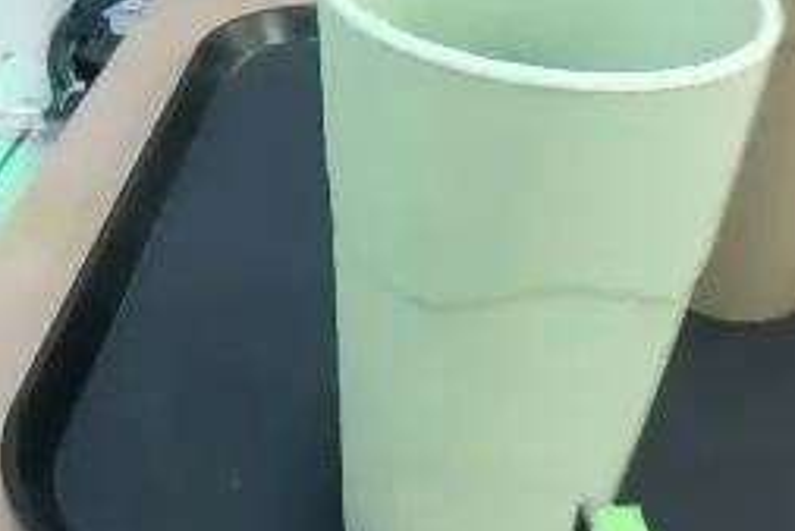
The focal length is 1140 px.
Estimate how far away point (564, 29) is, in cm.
24.3
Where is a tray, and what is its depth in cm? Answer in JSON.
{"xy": [168, 428], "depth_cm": 33.1}
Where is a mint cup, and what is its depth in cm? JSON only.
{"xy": [579, 168], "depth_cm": 18.0}
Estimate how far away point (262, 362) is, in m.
0.355
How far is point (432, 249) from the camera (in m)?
0.202
